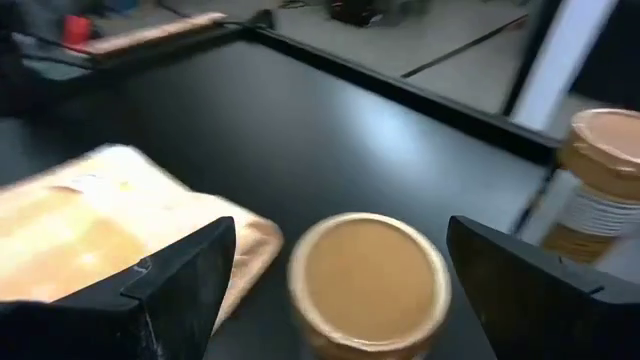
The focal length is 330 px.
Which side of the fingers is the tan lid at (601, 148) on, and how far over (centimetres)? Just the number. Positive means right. 14.6
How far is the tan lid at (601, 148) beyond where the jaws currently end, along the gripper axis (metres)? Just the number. 0.077
